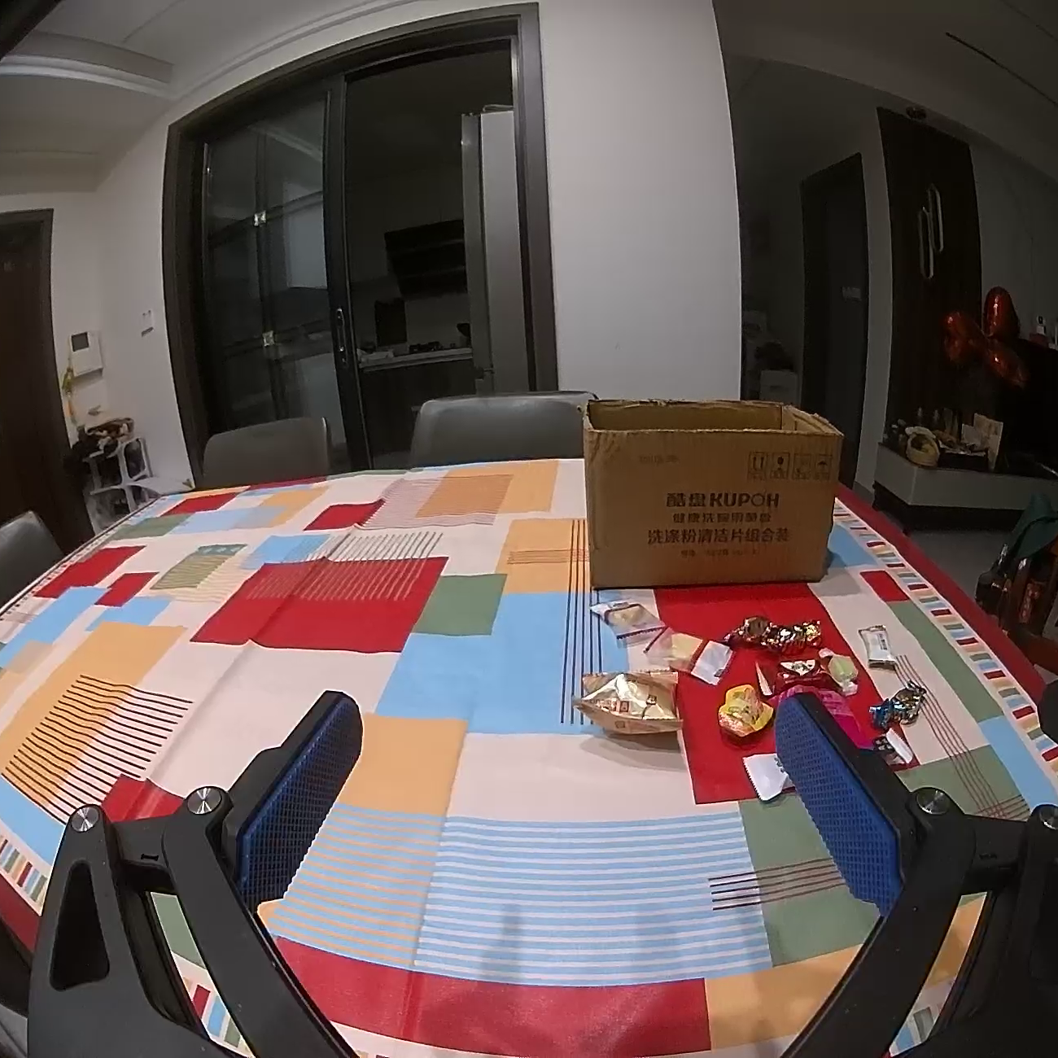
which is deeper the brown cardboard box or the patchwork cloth the brown cardboard box
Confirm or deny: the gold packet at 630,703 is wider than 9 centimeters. no
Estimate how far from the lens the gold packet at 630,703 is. roughly 28.9 centimeters
